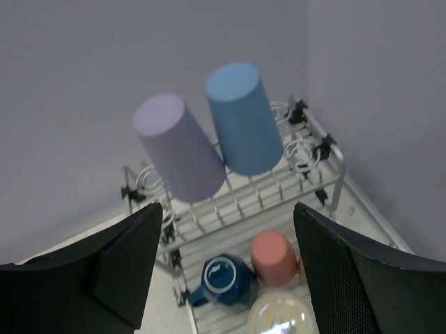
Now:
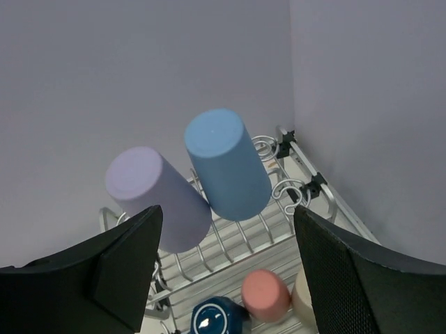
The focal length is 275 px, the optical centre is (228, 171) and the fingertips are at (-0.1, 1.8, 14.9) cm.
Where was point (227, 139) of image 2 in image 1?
[244, 86]
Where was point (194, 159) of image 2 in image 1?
[213, 106]
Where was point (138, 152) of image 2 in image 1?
[162, 99]
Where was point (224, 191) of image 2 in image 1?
[238, 140]
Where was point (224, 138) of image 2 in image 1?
[241, 85]
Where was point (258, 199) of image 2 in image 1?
[269, 154]
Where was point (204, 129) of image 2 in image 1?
[223, 79]
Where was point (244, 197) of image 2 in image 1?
[257, 149]
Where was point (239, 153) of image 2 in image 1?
[254, 100]
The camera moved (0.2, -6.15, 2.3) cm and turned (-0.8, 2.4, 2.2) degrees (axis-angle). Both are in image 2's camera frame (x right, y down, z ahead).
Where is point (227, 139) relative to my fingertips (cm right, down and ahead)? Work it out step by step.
In image 1: (244, 86)
Lens distortion: small
Corrected for the turn = (244, 86) rotated by (0.8, -2.4, -2.2) degrees = (229, 82)
Parallax in y = 82 − 139 = -57 px
Pixels from centre = 82 − 171 = -89 px
Depth = (focal length × move down − pixels from centre × move ahead) ÷ parallax = (275 × (-6.15) − (-89) × 2.3) ÷ (-57) = (-1691.25 − (-204.7)) ÷ (-57) = -1486.55 ÷ (-57) = 26.1 cm
Right of the camera = (x − centre x) × depth ÷ focal length = (227 − 228) × 26.1 ÷ 275 = -0.1 cm
Down from the camera = (y − centre y) × depth ÷ focal length = (139 − 171) × 26.1 ÷ 275 = -3.0 cm
Offset = (right, down, depth) − fingertips = (-0.1, -3.0, 26.1) − (-0.1, 1.8, 14.9) = (0.0, -4.8, 11.2) cm
Between the fingers? no
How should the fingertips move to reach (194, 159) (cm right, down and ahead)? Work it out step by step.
In image 1: (213, 106)
Lens distortion: small
Corrected for the turn = (213, 106) rotated by (0.8, -2.4, -2.2) degrees = (199, 103)
Parallax in y = 103 − 159 = -56 px
Pixels from centre = 103 − 171 = -68 px
Depth = (focal length × move down − pixels from centre × move ahead) ÷ parallax = (275 × (-6.15) − (-68) × 2.3) ÷ (-56) = (-1691.25 − (-156.4)) ÷ (-56) = -1534.85 ÷ (-56) = 27.4 cm
Right of the camera = (x − centre x) × depth ÷ focal length = (194 − 228) × 27.4 ÷ 275 = -3.4 cm
Down from the camera = (y − centre y) × depth ÷ focal length = (159 − 171) × 27.4 ÷ 275 = -1.2 cm
Offset = (right, down, depth) − fingertips = (-3.4, -1.2, 27.4) − (-0.1, 1.8, 14.9) = (-3.3, -3.0, 12.5) cm
Between the fingers? no
